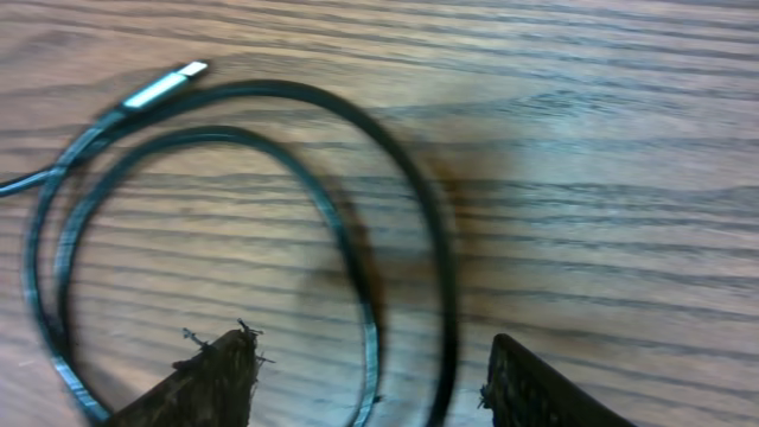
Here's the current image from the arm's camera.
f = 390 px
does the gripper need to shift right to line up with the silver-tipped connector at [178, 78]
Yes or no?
No.
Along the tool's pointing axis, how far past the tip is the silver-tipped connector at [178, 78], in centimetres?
About 6.8 cm, forward only.
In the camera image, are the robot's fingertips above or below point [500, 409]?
In the camera image, the robot's fingertips are above point [500, 409].
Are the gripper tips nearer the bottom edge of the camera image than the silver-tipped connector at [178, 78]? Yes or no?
Yes.
